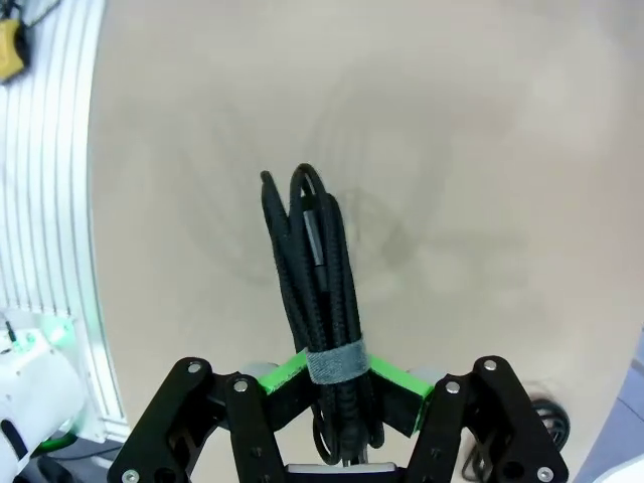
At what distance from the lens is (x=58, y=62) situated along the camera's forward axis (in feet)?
1.18

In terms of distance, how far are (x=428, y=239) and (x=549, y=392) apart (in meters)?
0.24

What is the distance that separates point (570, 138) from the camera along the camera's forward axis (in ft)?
0.85

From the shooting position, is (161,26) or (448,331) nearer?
(161,26)

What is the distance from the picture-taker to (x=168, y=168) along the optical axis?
0.856 ft

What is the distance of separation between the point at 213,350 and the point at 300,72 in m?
0.24

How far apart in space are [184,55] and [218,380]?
9.63 inches

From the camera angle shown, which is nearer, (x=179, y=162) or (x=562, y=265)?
(x=179, y=162)

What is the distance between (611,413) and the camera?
0.34m

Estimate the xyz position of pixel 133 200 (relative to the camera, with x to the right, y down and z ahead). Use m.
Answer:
(-0.154, -0.040, 0.266)

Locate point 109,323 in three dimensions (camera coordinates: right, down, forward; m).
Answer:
(-0.197, 0.067, 0.291)

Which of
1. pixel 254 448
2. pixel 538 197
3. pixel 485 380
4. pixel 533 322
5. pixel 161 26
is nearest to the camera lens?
pixel 254 448

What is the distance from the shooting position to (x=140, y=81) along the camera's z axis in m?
0.24

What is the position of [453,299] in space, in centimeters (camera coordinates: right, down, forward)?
(11.0, 4.1, 29.1)

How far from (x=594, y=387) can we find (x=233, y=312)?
1.359 ft

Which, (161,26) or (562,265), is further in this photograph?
(562,265)

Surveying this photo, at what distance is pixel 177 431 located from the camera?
3.39 inches

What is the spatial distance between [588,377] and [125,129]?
528 mm

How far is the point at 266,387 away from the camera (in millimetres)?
106

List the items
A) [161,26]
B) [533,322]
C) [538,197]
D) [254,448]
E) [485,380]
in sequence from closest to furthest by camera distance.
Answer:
1. [254,448]
2. [485,380]
3. [161,26]
4. [538,197]
5. [533,322]

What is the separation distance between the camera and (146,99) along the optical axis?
0.810 ft

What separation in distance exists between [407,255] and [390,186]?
0.182 ft

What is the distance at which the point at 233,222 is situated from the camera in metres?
0.27
